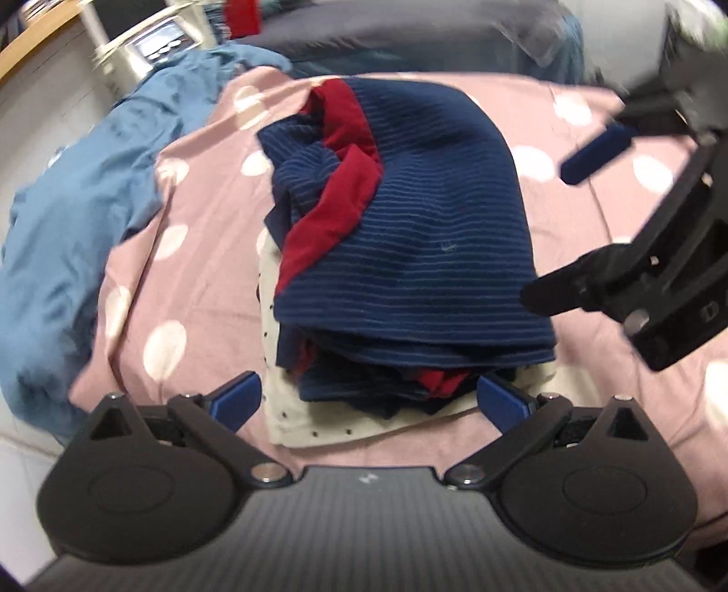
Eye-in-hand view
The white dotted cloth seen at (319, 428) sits 268 mm from the camera.
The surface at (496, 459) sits 64 mm from the camera.
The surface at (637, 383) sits 223 mm from the camera.
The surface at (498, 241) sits 227 mm from the camera.
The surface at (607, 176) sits 355 mm from the camera.
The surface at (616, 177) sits 349 mm from the camera.
